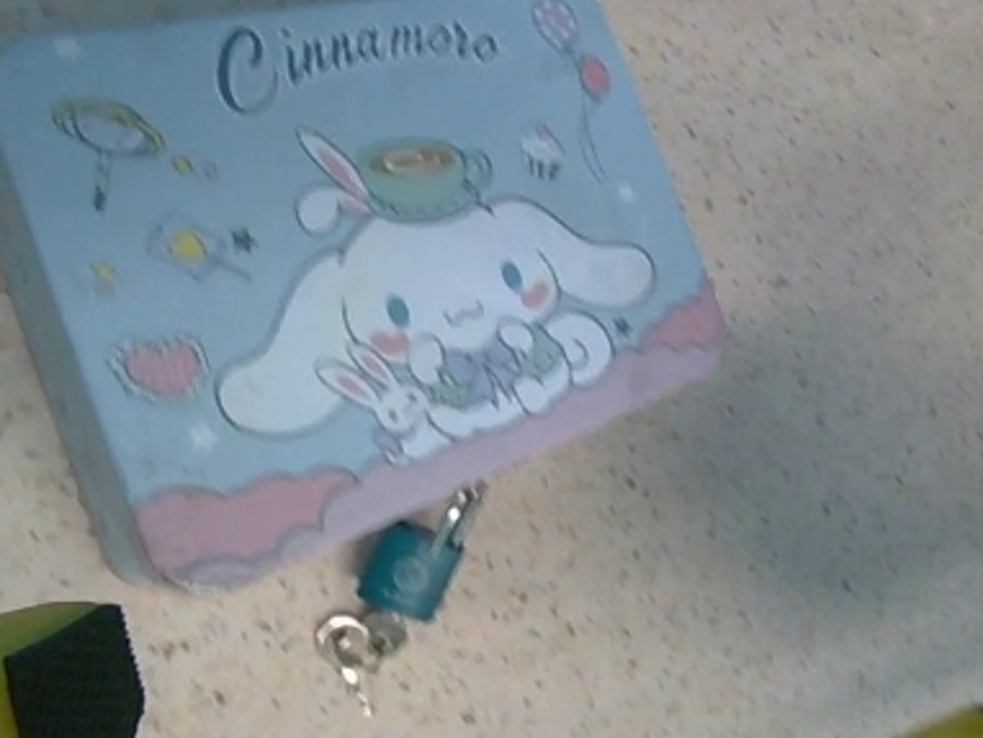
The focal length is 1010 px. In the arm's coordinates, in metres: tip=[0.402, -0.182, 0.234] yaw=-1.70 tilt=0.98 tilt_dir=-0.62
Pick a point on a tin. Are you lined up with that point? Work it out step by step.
Tin: at (335, 281)
Where the gripper would land, going straight down: (146, 654)
Offset right in the picture ≈ 0.015 m
Offset up in the picture ≈ 0.086 m
Picture right, in the arm's axes = (cos(yaw), sin(yaw)) = (cos(-1.70), sin(-1.70)) = (-0.129, -0.992)
Picture up, in the arm's axes = (-sin(yaw), cos(yaw)) = (0.992, -0.129)
Move = offset right · picture right + offset up · picture up = 0.015 · (-0.129, -0.992) + 0.086 · (0.992, -0.129) = (0.083, -0.026) m
Target = tip + move = (0.402, -0.182) + (0.083, -0.026) = (0.485, -0.208) m
Distance to move = √(0.083² + (-0.026)²) = 0.087 m
Lined up (within 0.02 m)? 0.087 ≥ 0.02, so no
